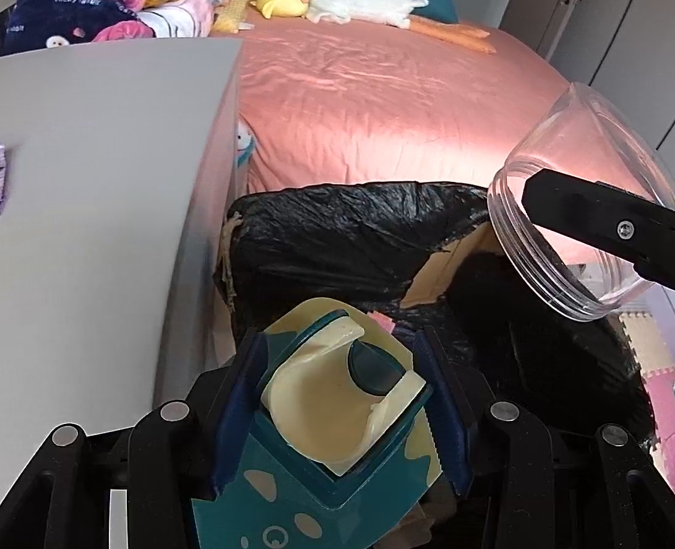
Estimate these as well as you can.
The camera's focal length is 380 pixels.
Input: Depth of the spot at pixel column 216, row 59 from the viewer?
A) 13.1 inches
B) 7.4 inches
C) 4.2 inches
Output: A
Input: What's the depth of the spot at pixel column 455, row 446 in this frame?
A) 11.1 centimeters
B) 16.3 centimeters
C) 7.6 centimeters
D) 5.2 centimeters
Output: C
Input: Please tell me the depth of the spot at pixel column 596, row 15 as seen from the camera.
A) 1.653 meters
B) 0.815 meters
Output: A
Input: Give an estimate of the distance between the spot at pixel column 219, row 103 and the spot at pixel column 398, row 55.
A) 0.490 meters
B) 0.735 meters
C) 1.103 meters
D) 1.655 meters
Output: C
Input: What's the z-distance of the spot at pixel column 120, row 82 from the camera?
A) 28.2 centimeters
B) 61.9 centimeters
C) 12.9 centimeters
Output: A
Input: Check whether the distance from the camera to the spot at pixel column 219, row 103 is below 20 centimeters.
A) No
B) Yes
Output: A
